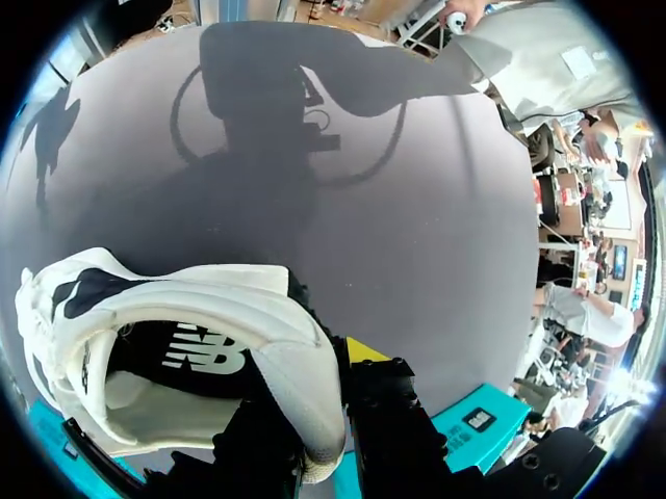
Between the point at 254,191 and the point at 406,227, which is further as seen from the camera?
the point at 406,227

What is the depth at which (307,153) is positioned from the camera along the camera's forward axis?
19.6cm

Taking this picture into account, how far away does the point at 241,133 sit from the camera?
0.574 ft

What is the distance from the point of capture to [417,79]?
237 mm

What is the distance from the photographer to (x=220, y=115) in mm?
166

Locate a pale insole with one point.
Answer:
[156,406]

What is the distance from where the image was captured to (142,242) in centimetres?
15.0

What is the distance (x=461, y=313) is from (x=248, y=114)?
0.372 m

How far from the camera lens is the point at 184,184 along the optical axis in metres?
0.162

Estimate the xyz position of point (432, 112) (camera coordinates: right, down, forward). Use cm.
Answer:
(14.7, -20.6, 24.6)

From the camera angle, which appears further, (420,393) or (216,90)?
(420,393)

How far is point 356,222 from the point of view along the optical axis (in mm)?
216

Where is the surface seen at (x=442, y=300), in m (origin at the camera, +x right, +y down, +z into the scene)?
(0.149, 0.062, 0.262)

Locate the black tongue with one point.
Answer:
[198,353]

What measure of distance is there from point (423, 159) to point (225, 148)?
0.226 meters

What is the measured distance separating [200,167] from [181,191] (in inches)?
1.10

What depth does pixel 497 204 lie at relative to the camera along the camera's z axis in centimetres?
30.2

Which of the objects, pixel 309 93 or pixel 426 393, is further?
pixel 426 393

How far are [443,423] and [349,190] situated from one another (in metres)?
0.407
